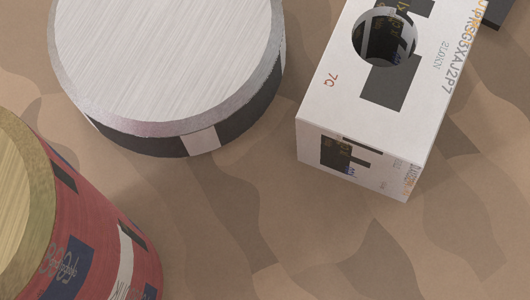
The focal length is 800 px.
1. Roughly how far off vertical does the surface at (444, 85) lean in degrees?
90
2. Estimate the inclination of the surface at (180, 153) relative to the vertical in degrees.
0
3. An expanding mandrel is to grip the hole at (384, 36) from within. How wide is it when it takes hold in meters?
0.02
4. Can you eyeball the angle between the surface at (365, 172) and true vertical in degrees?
0
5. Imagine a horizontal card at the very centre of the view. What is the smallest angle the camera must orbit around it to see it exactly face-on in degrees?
17
